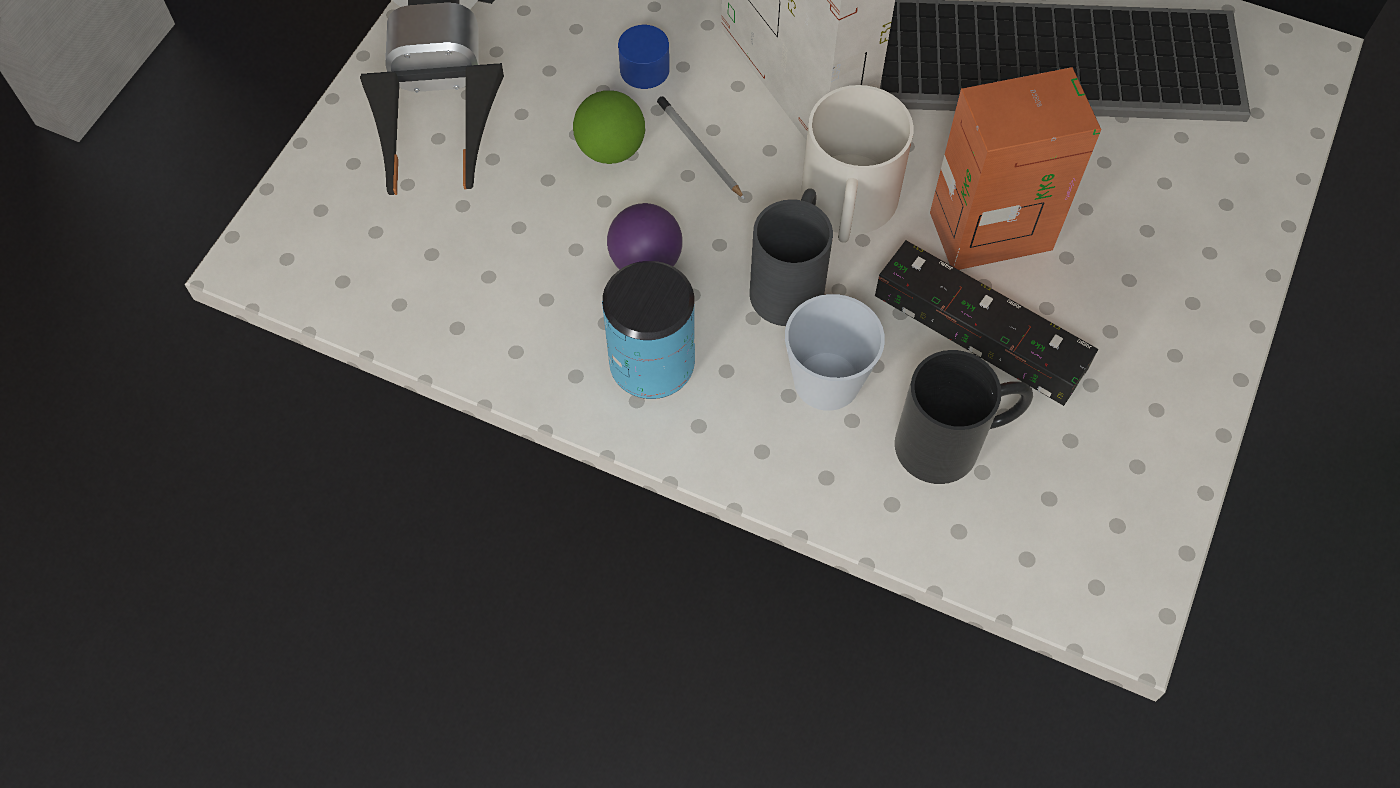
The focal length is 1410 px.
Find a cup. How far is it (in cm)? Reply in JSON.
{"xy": [832, 349], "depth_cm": 122.2}
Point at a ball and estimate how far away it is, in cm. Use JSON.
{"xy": [609, 127], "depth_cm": 127.1}
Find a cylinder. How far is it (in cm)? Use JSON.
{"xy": [644, 56], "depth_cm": 133.7}
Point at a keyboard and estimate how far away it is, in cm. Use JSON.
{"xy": [1086, 38], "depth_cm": 137.8}
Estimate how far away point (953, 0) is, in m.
1.419
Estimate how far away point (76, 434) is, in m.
2.243
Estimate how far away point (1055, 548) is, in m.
1.148
